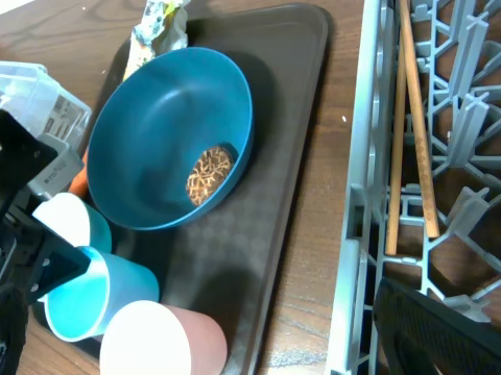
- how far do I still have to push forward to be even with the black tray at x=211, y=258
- 20 cm
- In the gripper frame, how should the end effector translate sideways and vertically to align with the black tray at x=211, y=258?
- right: 1 cm, down: 13 cm
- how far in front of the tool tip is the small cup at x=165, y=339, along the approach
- 9 cm
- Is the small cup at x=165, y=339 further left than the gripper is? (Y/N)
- Y
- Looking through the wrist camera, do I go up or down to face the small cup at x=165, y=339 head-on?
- down
